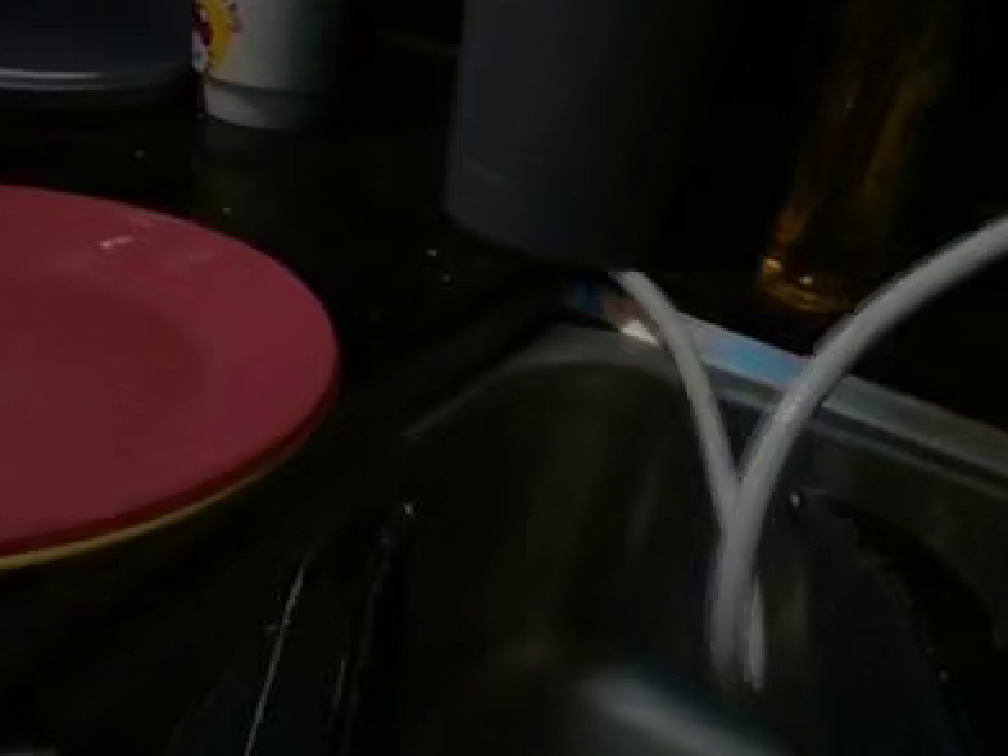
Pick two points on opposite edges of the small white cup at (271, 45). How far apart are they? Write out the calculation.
Physical size ≈ 7.8 cm
Edges: (193, 31), (337, 58)
Apparent size = √((337 − 193)² + (58 − 31)²) = 147 px
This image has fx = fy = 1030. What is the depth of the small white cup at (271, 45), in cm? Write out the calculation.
Depth = focal length × physical size ÷ apparent size = 1030 × 7.8 ÷ 147 = 54.7 cm
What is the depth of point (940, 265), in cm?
33.2
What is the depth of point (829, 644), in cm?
9.9
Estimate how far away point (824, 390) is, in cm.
32.4
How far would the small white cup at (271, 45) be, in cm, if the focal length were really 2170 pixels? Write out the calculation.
Depth = focal length × physical size ÷ apparent size = 2170 × 7.8 ÷ 147 = 115.1 cm
